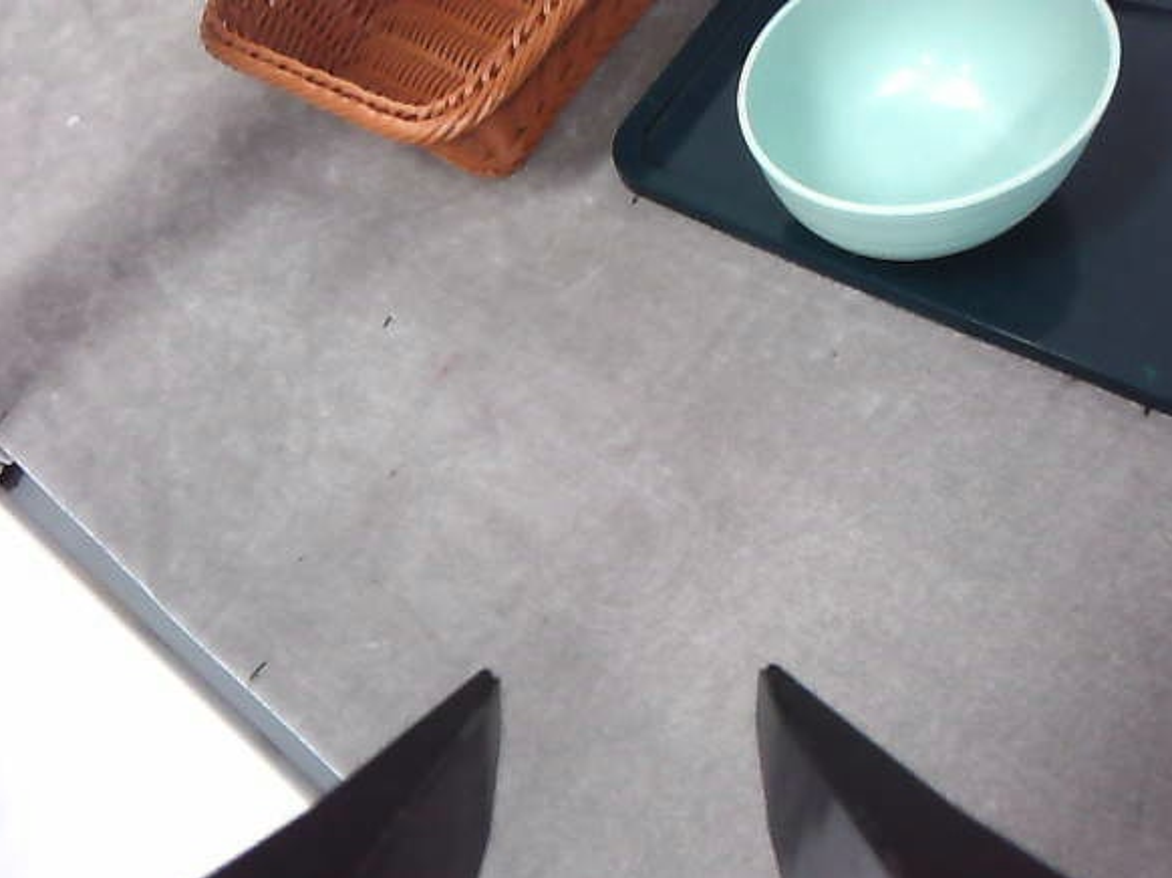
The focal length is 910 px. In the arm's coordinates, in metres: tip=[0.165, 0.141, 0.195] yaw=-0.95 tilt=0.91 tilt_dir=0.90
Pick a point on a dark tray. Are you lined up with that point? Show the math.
Dark tray: pixel (1120, 286)
Where the gripper would land if it went straight down: (818, 848)
Gap right in the picture ≈ 0.118 m
Gap up in the picture ≈ 0.176 m
Picture right, in the arm's axes = (cos(yaw), sin(yaw)) = (cos(-0.95), sin(-0.95)) = (0.582, -0.813)
Picture up, in the arm's axes = (-sin(yaw), cos(yaw)) = (0.813, 0.582)
Move = gap right × picture right + gap up × picture up = 0.118 × (0.582, -0.813) + 0.176 × (0.813, 0.582) = (0.212, 0.006) m
Target = tip + move = (0.165, 0.141) + (0.212, 0.006) = (0.377, 0.147) m
Distance to move = √(0.212² + 0.006²) = 0.212 m
Lined up (within 0.02 m)? 0.212 ≥ 0.02, so no
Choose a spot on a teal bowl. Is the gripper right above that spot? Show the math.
Teal bowl: pixel (911, 125)
Where the gripper would land if it went straight down: (818, 848)
Gap right in the picture ≈ 0.061 m
Gap up in the picture ≈ 0.265 m
Picture right, in the arm's axes = (cos(yaw), sin(yaw)) = (cos(-0.95), sin(-0.95)) = (0.582, -0.813)
Picture up, in the arm's axes = (-sin(yaw), cos(yaw)) = (0.813, 0.582)
Move = gap right × picture right + gap up × picture up = 0.061 × (0.582, -0.813) + 0.265 × (0.813, 0.582) = (0.251, 0.105) m
Target = tip + move = (0.165, 0.141) + (0.251, 0.105) = (0.416, 0.246) m
Distance to move = √(0.251² + 0.105²) = 0.272 m
Lined up (within 0.02 m)? 0.272 ≥ 0.02, so no
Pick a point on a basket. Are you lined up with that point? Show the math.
Basket: pixel (498, 89)
Where the gripper would land if it went straight down: (818, 848)
Gap right in the picture ≈ -0.089 m
Gap up in the picture ≈ 0.270 m
Picture right, in the arm's axes = (cos(yaw), sin(yaw)) = (cos(-0.95), sin(-0.95)) = (0.582, -0.813)
Picture up, in the arm's axes = (-sin(yaw), cos(yaw)) = (0.813, 0.582)
Move = gap right × picture right + gap up × picture up = -0.089 × (0.582, -0.813) + 0.270 × (0.813, 0.582) = (0.168, 0.229) m
Target = tip + move = (0.165, 0.141) + (0.168, 0.229) = (0.333, 0.370) m
Distance to move = √(0.168² + 0.229²) = 0.284 m
Lined up (within 0.02 m)? 0.284 ≥ 0.02, so no
